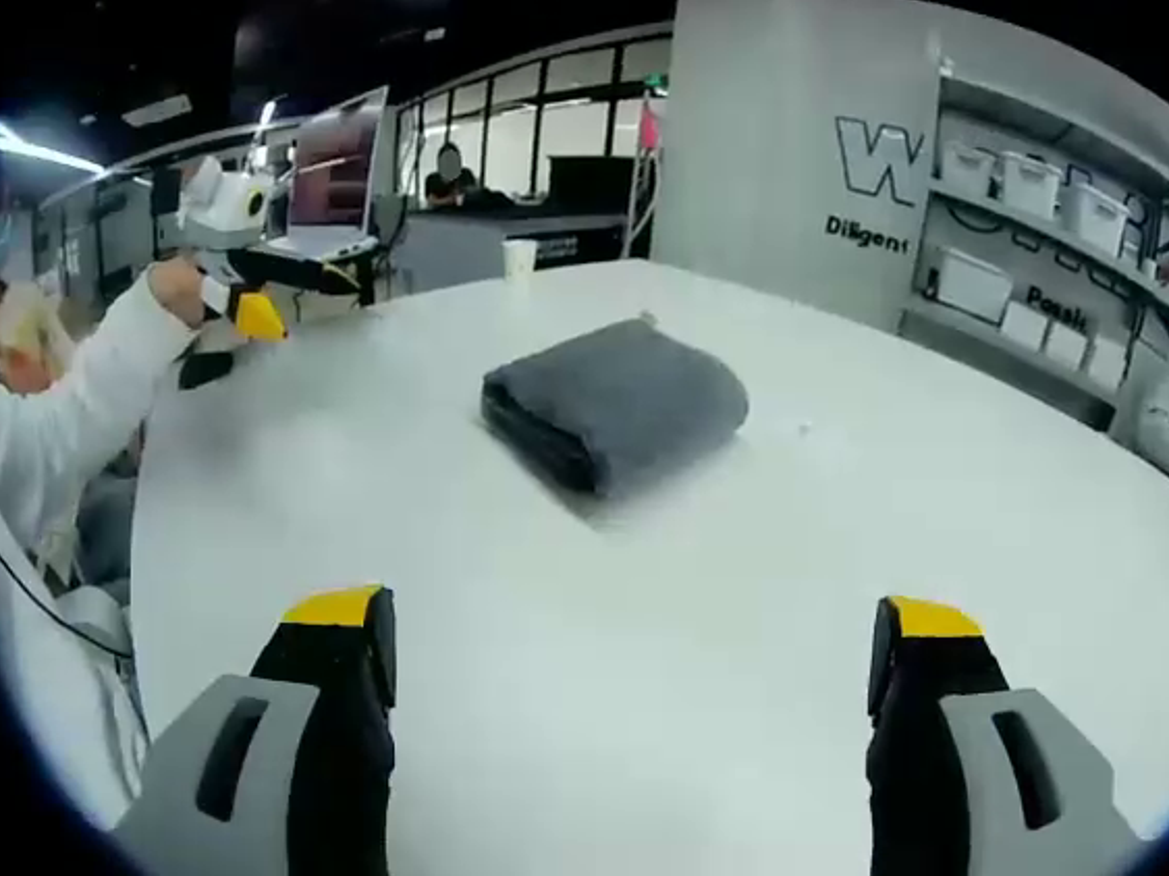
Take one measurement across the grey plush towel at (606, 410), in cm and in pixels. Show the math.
Actual span ≈ 19.0 cm
Edges: (518, 446), (723, 365)
Span in the image = sqrt((723 - 518)^2 + (446 - 365)^2) = 220 px
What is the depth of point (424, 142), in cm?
502.0
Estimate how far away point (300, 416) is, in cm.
36.5
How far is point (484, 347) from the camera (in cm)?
55.4
